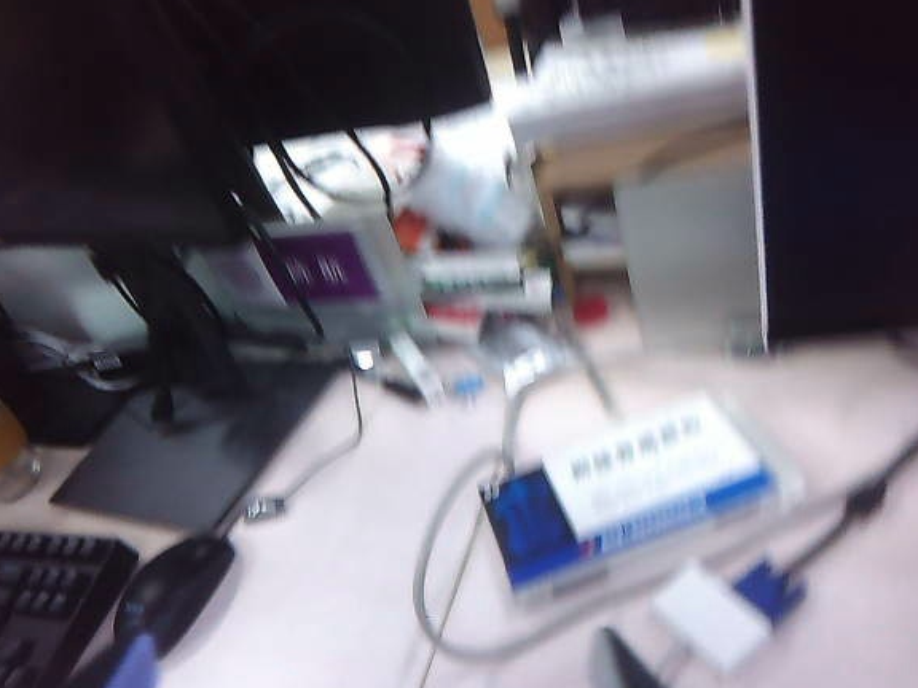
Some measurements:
[request] Which half of the photo should I crop off to keep the part of the blue-white box located at <633, 488>, right or left?
[reply] left
[request] If I pad the canvas so the small white adapter located at <710, 615> ends up centred, which side needs no padding, left or right?
[reply] left
